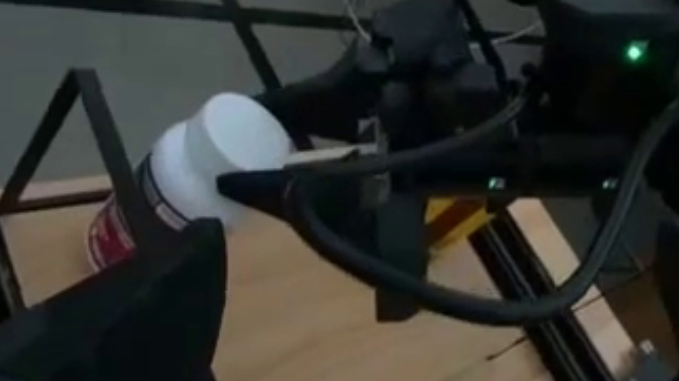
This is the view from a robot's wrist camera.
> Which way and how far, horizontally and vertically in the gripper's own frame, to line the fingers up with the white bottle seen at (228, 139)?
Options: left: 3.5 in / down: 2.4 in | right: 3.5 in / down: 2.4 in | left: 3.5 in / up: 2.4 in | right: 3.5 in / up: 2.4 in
left: 3.5 in / down: 2.4 in
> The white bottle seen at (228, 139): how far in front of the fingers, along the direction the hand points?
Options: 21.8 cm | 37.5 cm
21.8 cm
